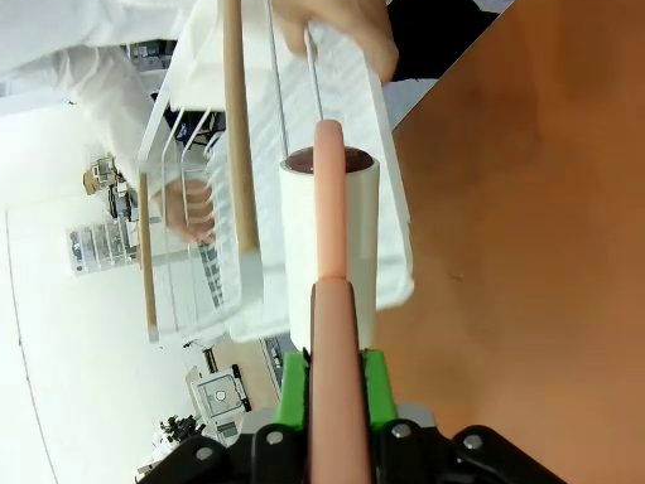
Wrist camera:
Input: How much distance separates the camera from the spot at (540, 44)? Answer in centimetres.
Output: roughly 38 centimetres
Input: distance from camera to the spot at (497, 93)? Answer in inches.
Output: roughly 18 inches
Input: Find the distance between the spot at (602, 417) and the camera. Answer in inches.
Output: roughly 15 inches
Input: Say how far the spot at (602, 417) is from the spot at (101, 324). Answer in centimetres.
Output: roughly 535 centimetres
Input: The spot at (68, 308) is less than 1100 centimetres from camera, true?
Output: yes
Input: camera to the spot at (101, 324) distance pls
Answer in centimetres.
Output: roughly 483 centimetres
